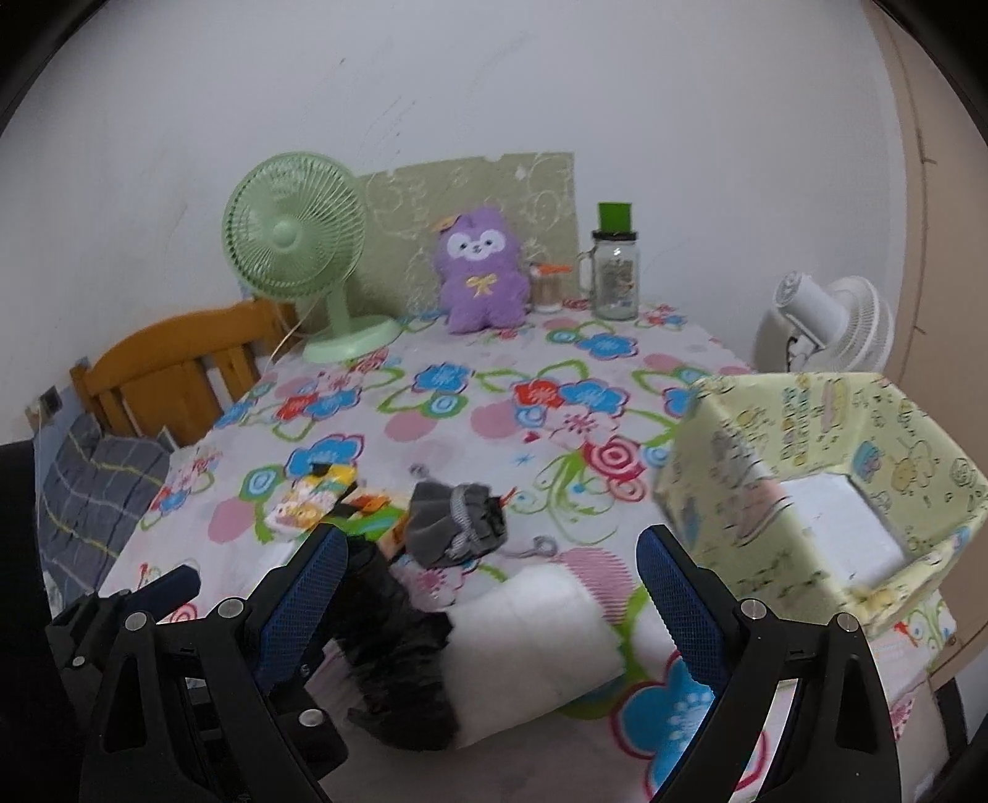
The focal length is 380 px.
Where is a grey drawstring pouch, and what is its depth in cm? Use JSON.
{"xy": [454, 525], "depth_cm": 21.6}
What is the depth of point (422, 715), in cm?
11.6
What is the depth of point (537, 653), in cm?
15.2
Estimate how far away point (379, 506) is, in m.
0.24
